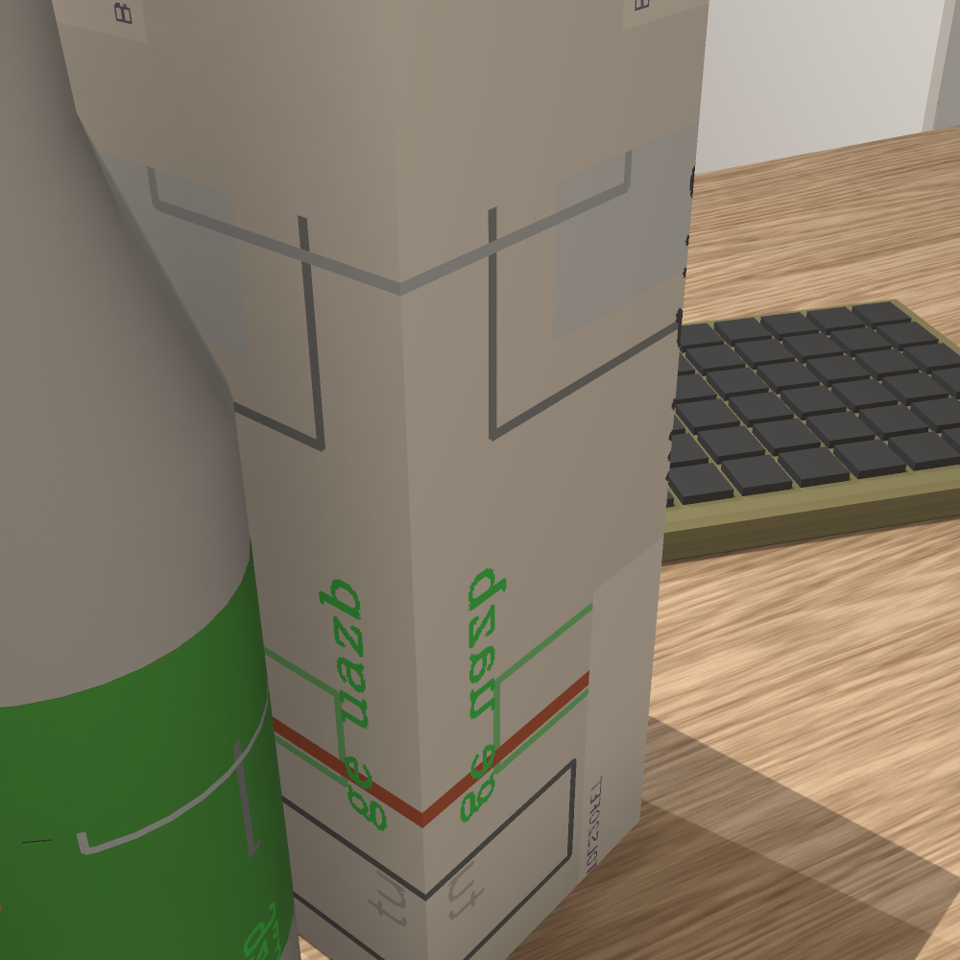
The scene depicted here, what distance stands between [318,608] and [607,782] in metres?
0.092

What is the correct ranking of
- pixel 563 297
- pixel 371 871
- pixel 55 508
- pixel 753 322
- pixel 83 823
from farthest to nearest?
pixel 753 322
pixel 371 871
pixel 563 297
pixel 83 823
pixel 55 508

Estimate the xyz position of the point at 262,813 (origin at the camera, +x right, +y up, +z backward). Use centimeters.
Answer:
(-3.3, -5.1, -19.7)

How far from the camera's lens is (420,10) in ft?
0.491

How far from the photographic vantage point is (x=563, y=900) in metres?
0.273

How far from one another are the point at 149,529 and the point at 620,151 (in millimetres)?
91

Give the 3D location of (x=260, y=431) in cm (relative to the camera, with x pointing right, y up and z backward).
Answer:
(-3.4, 0.7, -19.8)

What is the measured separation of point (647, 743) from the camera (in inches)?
12.34

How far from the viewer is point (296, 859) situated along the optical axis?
0.252 m

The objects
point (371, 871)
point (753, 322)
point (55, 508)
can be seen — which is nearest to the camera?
point (55, 508)

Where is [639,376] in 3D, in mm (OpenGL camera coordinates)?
(28, 18, -220)

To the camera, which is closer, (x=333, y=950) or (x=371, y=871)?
(x=371, y=871)

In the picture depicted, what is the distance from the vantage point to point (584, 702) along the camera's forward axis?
24.7cm

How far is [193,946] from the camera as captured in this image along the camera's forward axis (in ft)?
0.623

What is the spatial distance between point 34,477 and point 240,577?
0.128 feet

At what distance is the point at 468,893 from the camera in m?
0.237

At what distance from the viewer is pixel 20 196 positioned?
140 mm

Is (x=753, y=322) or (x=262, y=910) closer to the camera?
(x=262, y=910)

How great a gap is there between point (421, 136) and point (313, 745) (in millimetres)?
116

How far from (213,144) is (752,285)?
1.336ft

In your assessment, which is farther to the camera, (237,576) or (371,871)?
(371,871)

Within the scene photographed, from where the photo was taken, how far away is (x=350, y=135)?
0.519 feet
